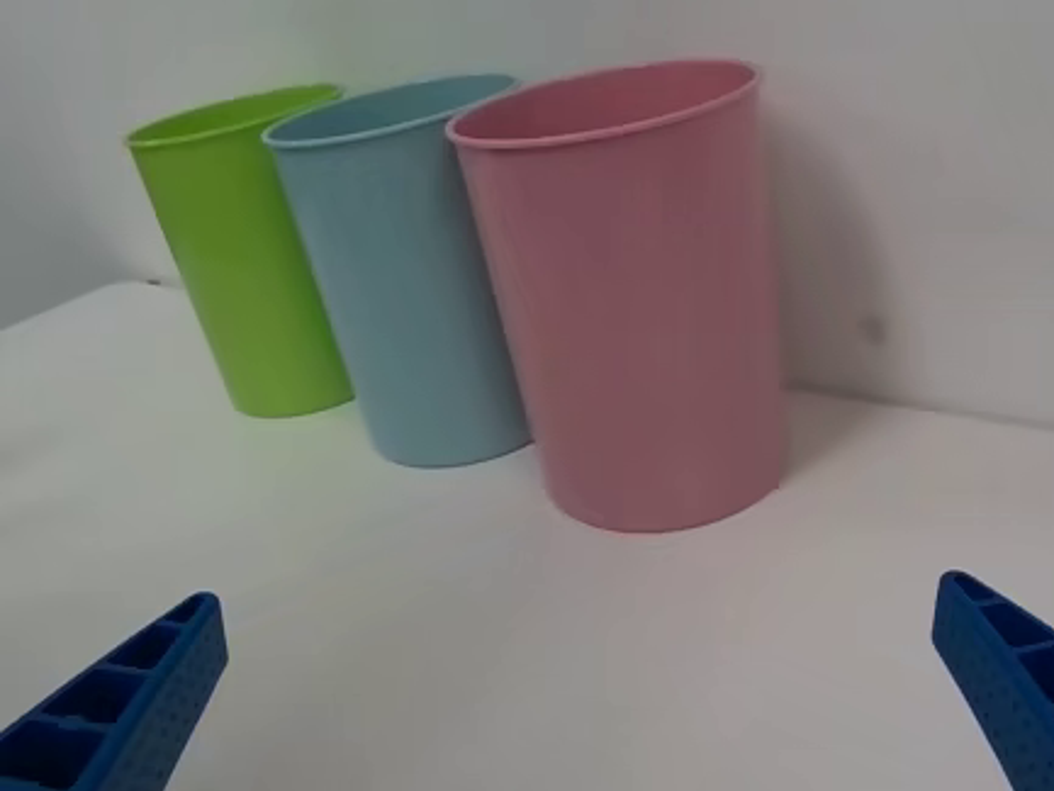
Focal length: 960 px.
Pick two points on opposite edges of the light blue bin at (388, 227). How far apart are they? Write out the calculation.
Actual span ≈ 25.9 cm
Edges: (389, 88), (402, 460)
Span in pixels = √((402 - 389)² + (460 - 88)²) = 372 px
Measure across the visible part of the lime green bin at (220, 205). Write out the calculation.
Actual span ≈ 25.5 cm
Edges: (233, 101), (245, 412)
Span in pixels = √((245 - 233)² + (412 - 101)²) = 311 px
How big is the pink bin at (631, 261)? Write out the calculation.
Actual span ≈ 26.5 cm
Edges: (600, 72), (652, 529)
Span in pixels = √((652 - 600)² + (529 - 72)²) = 460 px
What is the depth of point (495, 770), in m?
0.394
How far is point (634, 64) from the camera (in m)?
0.605
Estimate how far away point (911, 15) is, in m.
0.493
